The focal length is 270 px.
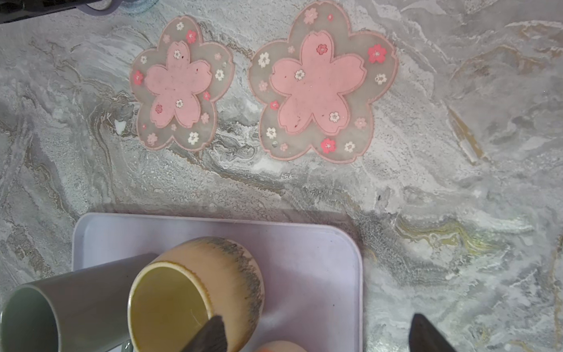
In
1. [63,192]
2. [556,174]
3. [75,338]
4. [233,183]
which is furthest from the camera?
[63,192]

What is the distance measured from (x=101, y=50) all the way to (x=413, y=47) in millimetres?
410

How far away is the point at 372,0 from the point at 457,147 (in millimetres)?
152

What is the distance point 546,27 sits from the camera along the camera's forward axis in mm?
187

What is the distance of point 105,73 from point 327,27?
0.315 metres

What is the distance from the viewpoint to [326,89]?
26.4 cm

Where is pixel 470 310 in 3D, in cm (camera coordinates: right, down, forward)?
(15.7, 10.4, 20.4)

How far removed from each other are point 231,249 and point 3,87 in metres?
0.520

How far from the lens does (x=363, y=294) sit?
241 millimetres

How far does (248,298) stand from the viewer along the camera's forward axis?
0.227 meters

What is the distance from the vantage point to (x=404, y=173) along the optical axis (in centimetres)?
23.0

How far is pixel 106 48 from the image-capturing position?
15.86 inches

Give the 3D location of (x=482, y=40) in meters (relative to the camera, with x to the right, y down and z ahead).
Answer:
(0.168, -0.106, 0.206)

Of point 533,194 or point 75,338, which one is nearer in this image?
point 533,194

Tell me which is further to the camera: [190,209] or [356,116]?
[190,209]

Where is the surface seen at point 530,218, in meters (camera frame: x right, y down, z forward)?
(0.196, 0.031, 0.188)

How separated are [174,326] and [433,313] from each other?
230mm

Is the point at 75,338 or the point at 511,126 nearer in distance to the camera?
the point at 511,126

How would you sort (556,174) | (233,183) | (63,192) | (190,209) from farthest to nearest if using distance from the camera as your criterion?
(63,192) > (190,209) > (233,183) > (556,174)

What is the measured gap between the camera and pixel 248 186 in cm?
29.9

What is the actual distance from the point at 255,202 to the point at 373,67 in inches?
6.86

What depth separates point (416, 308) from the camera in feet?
0.727

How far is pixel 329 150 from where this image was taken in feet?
0.852
